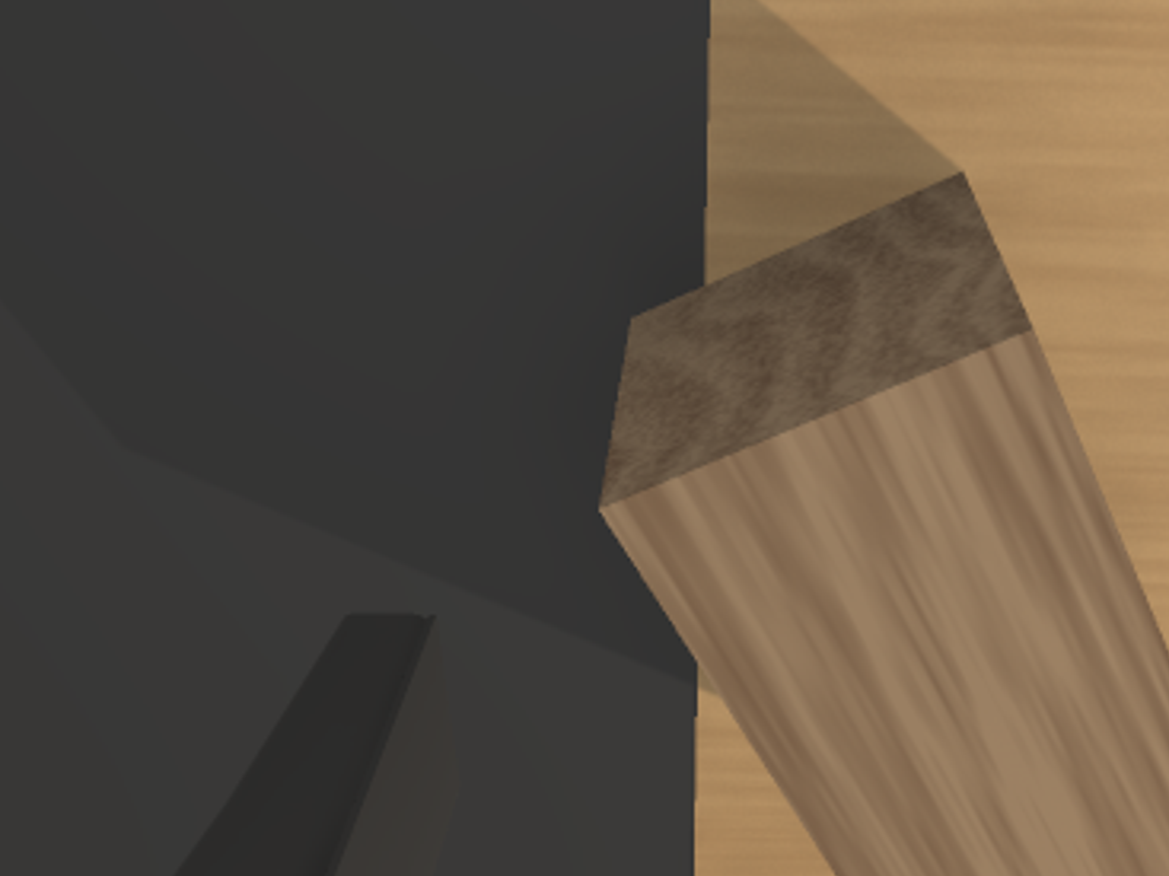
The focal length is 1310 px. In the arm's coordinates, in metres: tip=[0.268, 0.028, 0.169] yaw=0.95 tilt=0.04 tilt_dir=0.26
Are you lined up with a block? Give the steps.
Block: at (925, 606)
Going straight down, the gripper lands at: (823, 221)
Error right in the picture ≈ 0.011 m
Error up in the picture ≈ -0.033 m
Picture right, in the arm's axes = (cos(yaw), sin(yaw)) = (cos(0.95), sin(0.95)) = (0.582, 0.813)
Picture up, in the arm's axes = (-sin(yaw), cos(yaw)) = (-0.813, 0.582)
Move = error right × picture right + error up × picture up = 0.011 × (0.582, 0.813) + (-0.033) × (-0.813, 0.582) = (0.033, -0.010) m
New position = tip + move = (0.268, 0.028) + (0.033, -0.010) = (0.301, 0.018) m
Length of the move = √(0.033² + (-0.010)²) = 0.034 m
Lined up (within 0.02 m)? 0.034 ≥ 0.02, so no
